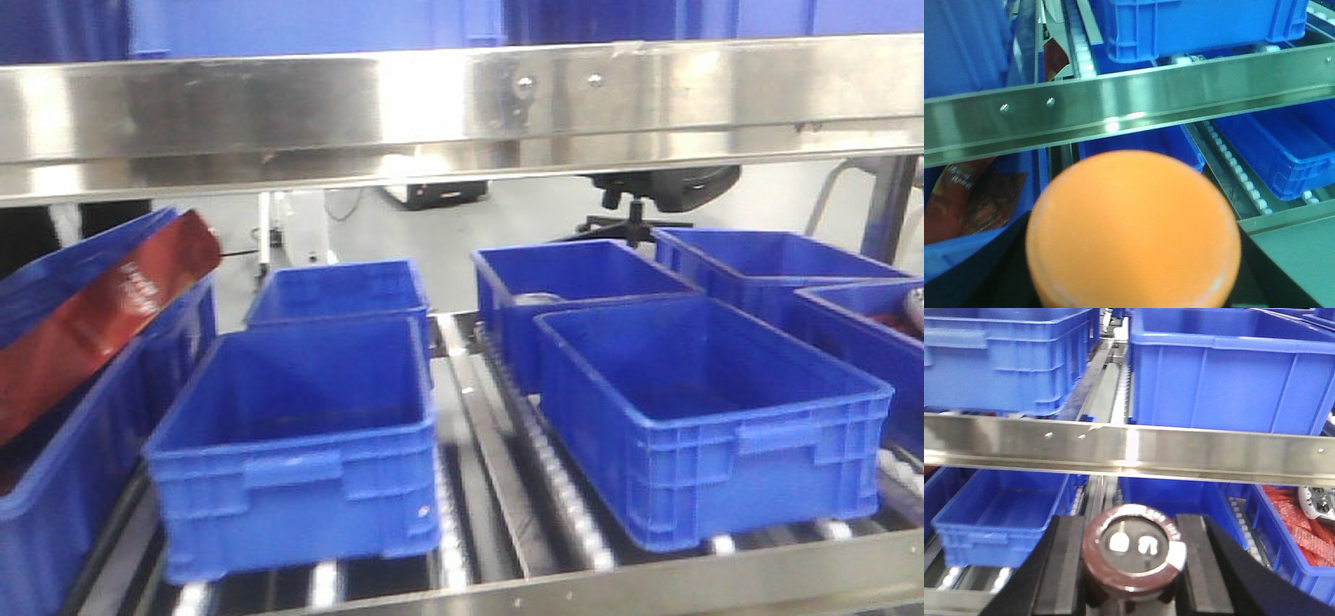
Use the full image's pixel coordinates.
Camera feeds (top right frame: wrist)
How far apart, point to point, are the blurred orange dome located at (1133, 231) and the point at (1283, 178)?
about 0.908 meters
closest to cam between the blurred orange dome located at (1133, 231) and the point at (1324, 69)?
the blurred orange dome located at (1133, 231)
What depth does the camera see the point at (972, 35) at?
about 0.368 meters
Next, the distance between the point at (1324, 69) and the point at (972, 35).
about 0.522 meters
